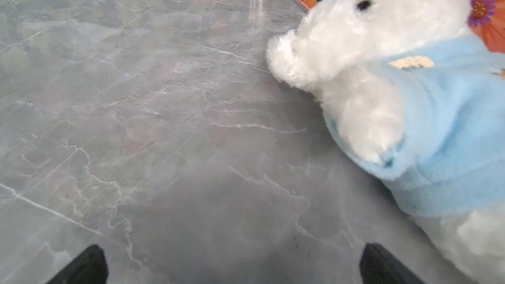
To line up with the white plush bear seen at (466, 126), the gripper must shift right.
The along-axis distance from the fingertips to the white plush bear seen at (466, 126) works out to 4.5 centimetres.
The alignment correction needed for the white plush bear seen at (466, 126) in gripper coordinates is 10.9 centimetres to the right and 2.8 centimetres up.
